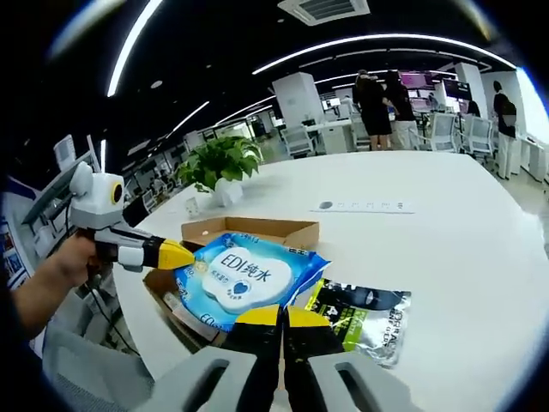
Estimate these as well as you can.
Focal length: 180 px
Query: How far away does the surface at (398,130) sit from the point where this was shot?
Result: 195 cm
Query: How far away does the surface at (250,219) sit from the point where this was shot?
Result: 47 cm
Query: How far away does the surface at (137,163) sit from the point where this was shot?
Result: 439 cm
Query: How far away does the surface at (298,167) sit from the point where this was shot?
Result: 95 cm
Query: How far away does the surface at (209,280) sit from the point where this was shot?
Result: 18 cm
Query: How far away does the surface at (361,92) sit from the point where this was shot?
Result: 188 cm
